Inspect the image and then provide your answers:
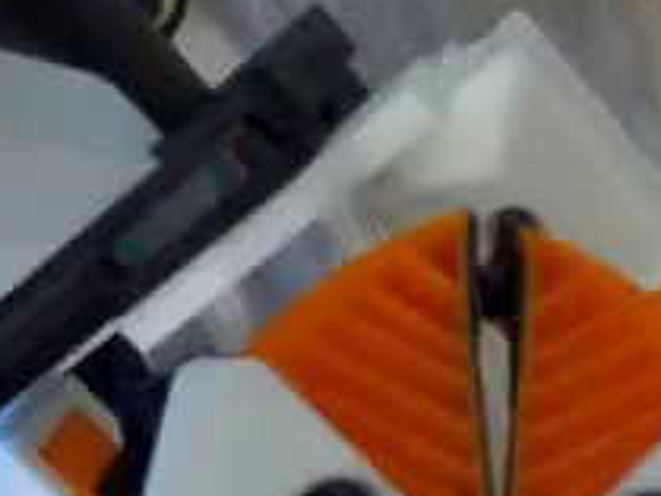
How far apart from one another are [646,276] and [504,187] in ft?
0.107

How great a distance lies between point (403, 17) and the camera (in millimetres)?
380

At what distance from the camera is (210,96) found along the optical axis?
209mm

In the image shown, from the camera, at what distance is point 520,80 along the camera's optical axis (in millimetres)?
193

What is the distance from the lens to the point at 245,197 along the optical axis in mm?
198

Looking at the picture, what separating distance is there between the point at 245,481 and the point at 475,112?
0.260 ft

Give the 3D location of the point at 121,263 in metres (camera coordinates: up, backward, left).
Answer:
(-0.003, -0.207, 0.035)

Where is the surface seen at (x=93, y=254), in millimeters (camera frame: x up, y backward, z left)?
(-1, -205, 40)

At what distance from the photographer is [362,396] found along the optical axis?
0.165 meters

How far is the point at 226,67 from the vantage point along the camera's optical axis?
404 millimetres

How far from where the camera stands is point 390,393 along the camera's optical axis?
165 mm

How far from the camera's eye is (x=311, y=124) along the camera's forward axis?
0.195 meters

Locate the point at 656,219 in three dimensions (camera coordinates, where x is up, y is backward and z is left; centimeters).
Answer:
(0.5, -20.0, -5.8)

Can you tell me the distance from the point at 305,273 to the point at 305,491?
0.917 feet

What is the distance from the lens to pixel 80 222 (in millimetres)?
201

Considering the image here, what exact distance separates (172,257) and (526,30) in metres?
0.073

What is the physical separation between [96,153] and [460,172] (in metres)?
0.060
